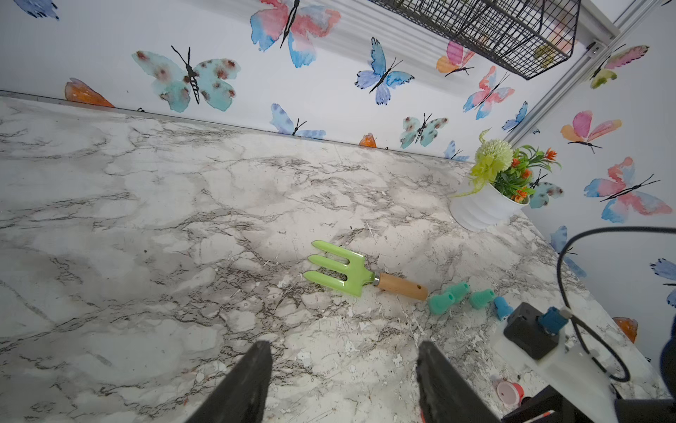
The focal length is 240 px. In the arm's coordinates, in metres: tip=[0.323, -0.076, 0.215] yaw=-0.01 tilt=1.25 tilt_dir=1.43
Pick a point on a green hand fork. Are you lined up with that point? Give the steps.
Green hand fork: at (360, 276)
Where the gripper would land if it went straight down: (266, 412)
Offset right in the picture ≈ 0.105 m
Offset up in the picture ≈ 0.155 m
Picture right, in the arm's axes = (cos(yaw), sin(yaw)) = (cos(-0.01), sin(-0.01)) = (1.000, -0.010)
Picture up, in the arm's axes = (-sin(yaw), cos(yaw)) = (0.010, 1.000)
Move = offset right * picture right + offset up * picture up = 0.105 * (1.000, -0.010) + 0.155 * (0.010, 1.000) = (0.107, 0.154) m
New position = tip + move = (0.323, -0.076) + (0.107, 0.154) = (0.430, 0.078) m
Length of the move = sqrt(0.107^2 + 0.154^2) = 0.188 m
Lined up (within 0.02 m)? 0.188 >= 0.02, so no
